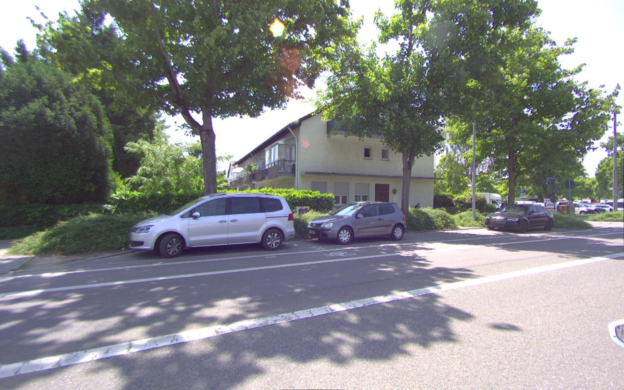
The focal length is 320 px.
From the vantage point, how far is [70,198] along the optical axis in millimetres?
12936

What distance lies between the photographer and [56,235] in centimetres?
909

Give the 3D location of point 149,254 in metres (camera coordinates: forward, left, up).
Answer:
(8.56, 4.41, -1.48)

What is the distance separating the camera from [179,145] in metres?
15.7

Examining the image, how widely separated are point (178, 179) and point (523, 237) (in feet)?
51.7

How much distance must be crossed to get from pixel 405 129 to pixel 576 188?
233 ft

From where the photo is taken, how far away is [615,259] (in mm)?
7850

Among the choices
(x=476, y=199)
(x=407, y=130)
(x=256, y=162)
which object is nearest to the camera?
(x=407, y=130)

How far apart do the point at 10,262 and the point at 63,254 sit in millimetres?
1123

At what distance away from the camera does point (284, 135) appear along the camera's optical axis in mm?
26048

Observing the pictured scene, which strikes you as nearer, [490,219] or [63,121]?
[63,121]

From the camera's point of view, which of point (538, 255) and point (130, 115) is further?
point (130, 115)

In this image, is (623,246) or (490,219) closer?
(623,246)

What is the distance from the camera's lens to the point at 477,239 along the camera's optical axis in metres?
12.3

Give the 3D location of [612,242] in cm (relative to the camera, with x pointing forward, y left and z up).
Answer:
(1124, -1046, -151)

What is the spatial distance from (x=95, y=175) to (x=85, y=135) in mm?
1618

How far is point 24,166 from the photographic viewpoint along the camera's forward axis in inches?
457

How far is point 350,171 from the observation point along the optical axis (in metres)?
23.0

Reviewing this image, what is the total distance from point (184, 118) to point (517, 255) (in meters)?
11.6

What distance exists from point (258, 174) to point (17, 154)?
1811 centimetres

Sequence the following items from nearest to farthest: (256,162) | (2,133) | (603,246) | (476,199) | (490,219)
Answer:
1. (603,246)
2. (2,133)
3. (490,219)
4. (476,199)
5. (256,162)

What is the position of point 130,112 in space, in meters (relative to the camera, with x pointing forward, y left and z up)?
(24.54, 14.10, 6.27)

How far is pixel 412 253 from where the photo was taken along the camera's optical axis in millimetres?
8778
